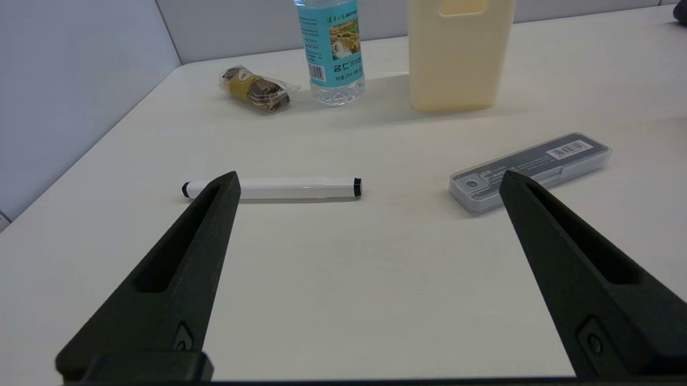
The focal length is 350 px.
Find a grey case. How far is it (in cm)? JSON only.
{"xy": [530, 164], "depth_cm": 26.1}
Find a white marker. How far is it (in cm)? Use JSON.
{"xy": [271, 188], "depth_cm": 28.2}
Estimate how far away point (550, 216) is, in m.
0.095
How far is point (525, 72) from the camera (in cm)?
42.2
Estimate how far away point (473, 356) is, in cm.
17.3
